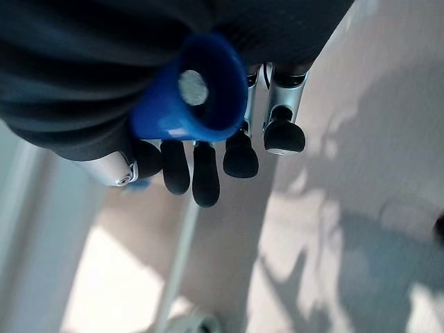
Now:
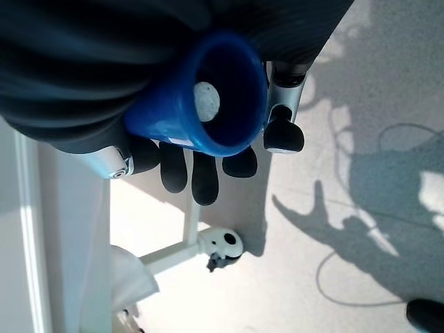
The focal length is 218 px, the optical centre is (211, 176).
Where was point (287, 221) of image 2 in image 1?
[275, 309]
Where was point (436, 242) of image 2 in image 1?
out of view
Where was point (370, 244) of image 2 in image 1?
out of view
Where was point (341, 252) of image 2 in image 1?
out of view
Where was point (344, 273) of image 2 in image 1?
out of view
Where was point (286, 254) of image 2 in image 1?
out of view
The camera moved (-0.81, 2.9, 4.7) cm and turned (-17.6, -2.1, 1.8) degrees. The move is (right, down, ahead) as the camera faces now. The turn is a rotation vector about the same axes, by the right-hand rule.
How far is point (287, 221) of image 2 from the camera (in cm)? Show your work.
Same point in image 1: (275, 309)
Lens distortion: small
Without the rotation = (275, 309) rotated by (17.6, 2.1, -1.8) degrees = (278, 229)
Parallax in x = 278 - 287 = -9 px, too small to triangulate
Estimated depth ~ 56.5 cm
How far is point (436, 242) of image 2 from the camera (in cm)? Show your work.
Same point in image 1: out of view, so can't triangulate
Estimated depth ~ 38.8 cm
